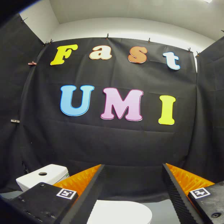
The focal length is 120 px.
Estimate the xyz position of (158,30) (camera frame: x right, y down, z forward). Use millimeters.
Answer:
(564, -1345, 1179)

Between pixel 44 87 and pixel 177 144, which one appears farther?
pixel 44 87

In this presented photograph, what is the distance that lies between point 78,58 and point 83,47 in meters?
0.199

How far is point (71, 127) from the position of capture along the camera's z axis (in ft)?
3.291

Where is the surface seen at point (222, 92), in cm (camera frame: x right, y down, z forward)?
(91.1, -21.5, 65.6)

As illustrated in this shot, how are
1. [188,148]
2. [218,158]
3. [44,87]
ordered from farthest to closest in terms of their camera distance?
[44,87]
[188,148]
[218,158]

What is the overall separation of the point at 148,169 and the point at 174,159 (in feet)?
0.939

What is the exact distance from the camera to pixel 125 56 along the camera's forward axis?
1111mm

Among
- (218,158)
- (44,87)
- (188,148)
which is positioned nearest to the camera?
(218,158)

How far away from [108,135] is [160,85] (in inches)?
28.32

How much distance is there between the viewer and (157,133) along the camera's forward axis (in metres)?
0.971

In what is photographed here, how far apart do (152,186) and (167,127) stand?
72.5 centimetres

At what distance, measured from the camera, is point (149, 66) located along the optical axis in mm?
1084

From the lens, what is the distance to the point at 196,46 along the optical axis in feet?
3.614

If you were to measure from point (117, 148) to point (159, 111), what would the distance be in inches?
20.77

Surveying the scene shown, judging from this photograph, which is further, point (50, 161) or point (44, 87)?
point (44, 87)

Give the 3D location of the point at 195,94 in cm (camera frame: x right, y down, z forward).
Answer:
(86.1, -22.1, 99.7)

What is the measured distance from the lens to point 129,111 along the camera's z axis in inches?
39.73

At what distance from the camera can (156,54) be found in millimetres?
1099

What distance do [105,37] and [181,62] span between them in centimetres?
97.4

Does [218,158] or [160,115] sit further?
[160,115]

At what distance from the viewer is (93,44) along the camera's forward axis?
116.3 cm

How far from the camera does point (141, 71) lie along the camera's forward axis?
1077mm
